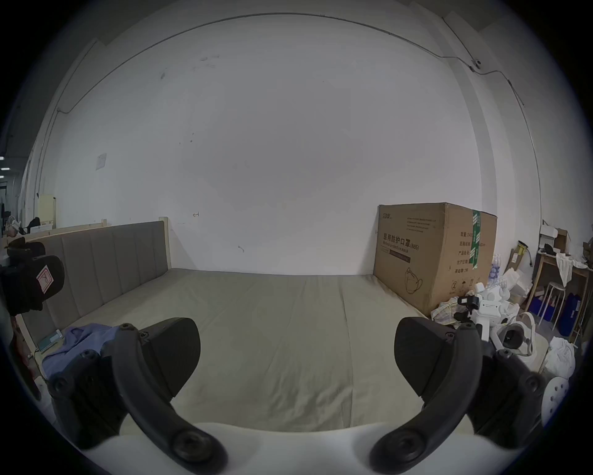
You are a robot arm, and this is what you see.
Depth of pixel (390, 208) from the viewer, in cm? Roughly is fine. About 99 centimetres from the camera.
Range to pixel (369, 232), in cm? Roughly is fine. Roughly 114 centimetres.
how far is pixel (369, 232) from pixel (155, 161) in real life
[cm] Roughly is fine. Roughly 171 centimetres in a straight line.
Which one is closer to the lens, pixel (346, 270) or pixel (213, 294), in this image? Pixel (213, 294) is in front.
